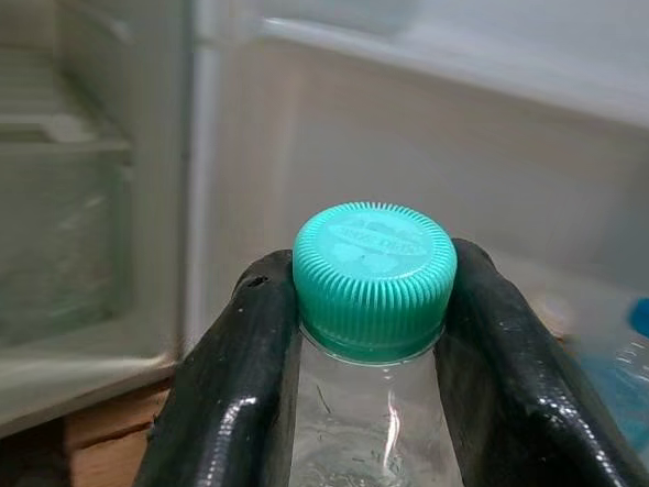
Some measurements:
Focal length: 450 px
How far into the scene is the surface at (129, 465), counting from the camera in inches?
17.8
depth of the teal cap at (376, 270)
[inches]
3.0
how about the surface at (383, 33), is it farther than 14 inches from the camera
no
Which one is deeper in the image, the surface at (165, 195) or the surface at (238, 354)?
surface at (165, 195)
